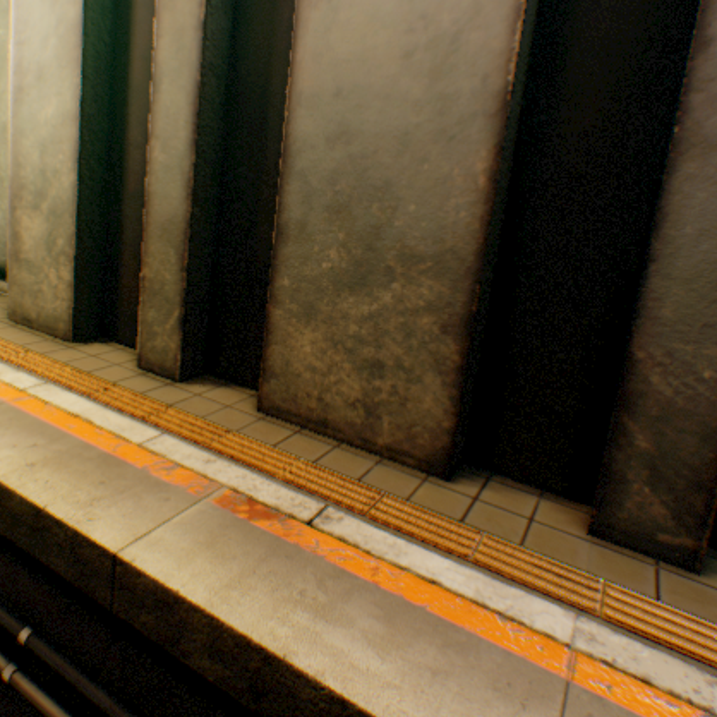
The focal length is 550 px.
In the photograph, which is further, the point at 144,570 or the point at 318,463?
the point at 318,463

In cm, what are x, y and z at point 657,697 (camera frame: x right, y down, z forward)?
(120, 134, 255)

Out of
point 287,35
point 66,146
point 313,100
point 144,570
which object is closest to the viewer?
point 144,570

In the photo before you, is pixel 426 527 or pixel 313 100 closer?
pixel 426 527

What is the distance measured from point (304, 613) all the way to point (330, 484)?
1.09 metres

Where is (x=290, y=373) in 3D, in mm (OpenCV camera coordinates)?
(-551, 95, 4372)

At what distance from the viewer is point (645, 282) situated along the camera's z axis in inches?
124

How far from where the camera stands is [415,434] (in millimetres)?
4000

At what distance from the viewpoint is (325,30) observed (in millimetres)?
3621

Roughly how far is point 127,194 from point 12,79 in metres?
1.83

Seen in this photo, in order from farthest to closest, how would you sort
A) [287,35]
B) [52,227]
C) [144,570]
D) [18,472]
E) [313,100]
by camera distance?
[52,227] > [287,35] > [313,100] > [18,472] > [144,570]

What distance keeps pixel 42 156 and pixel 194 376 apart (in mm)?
2840

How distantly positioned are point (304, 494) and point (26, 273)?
4327 millimetres

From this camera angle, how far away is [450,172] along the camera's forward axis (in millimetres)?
3478

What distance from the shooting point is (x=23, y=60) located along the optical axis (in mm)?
5076

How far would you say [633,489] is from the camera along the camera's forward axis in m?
3.43

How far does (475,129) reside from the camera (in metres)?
3.35

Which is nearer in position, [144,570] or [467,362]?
[144,570]

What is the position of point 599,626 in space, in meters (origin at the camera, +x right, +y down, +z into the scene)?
(1.10, 1.22, 2.86)

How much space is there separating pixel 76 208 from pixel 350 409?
345cm

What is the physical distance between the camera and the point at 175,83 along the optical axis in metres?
4.27

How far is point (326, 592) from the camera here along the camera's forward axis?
278cm

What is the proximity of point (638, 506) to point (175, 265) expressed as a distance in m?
3.82
